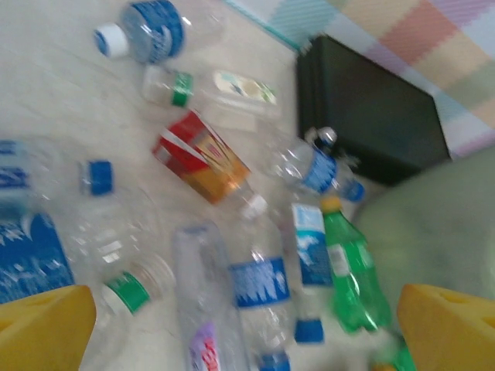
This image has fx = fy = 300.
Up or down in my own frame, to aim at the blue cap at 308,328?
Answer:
down
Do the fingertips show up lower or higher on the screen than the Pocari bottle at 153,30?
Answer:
lower
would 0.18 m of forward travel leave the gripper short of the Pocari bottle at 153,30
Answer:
yes
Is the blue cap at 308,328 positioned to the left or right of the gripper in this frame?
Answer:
right
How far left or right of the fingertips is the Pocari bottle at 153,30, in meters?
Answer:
0.096 m to the left
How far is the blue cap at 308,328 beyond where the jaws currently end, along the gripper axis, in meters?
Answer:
0.145 m
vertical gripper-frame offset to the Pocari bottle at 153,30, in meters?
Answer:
0.081 m up
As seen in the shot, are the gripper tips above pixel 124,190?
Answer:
no
